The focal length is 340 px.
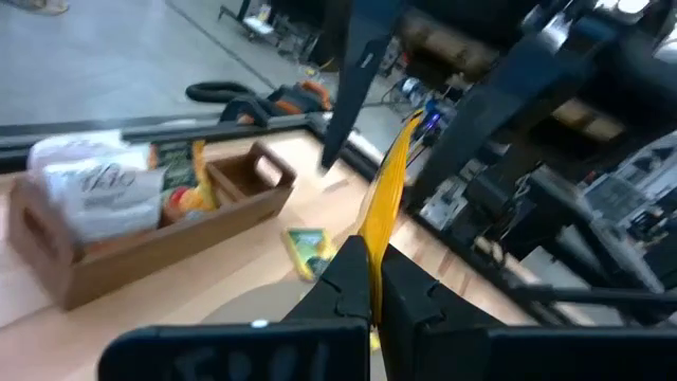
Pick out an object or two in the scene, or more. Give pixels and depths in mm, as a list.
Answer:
- wooden tray [159, 238]: 263 mm

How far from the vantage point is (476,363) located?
0.135 ft

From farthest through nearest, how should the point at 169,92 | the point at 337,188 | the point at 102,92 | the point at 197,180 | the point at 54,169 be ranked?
the point at 169,92 → the point at 102,92 → the point at 337,188 → the point at 197,180 → the point at 54,169

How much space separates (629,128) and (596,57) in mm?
35

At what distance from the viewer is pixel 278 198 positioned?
1.317 ft

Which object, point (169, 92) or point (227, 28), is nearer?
point (169, 92)

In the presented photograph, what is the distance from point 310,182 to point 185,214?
0.246 meters

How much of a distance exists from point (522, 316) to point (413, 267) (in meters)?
0.582

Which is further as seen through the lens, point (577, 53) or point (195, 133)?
point (195, 133)

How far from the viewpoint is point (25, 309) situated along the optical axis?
22.3 cm

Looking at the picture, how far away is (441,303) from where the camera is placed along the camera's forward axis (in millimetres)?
67

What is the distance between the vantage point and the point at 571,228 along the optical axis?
35.32 inches

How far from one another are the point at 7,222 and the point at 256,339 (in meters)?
0.307

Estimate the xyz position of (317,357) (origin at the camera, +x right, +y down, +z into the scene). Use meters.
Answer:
(-0.003, 0.018, 0.037)

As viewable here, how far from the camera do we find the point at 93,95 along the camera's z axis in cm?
185.7

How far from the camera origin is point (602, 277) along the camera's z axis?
2.579 ft

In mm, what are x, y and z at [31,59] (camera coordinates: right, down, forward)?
(-1662, -716, 1818)

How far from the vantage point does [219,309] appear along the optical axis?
29.6 centimetres
